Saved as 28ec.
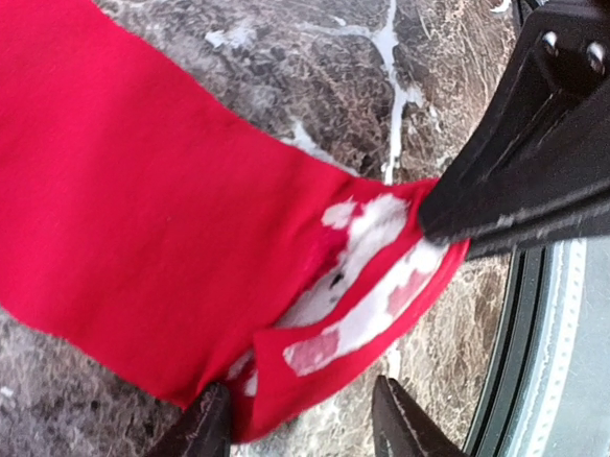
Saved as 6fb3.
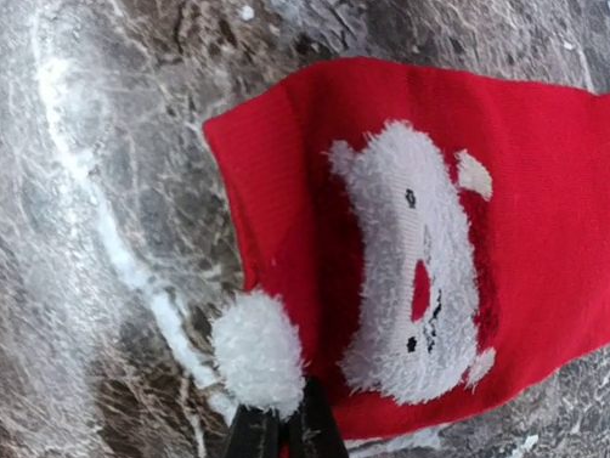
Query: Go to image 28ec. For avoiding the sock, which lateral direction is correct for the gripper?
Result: right
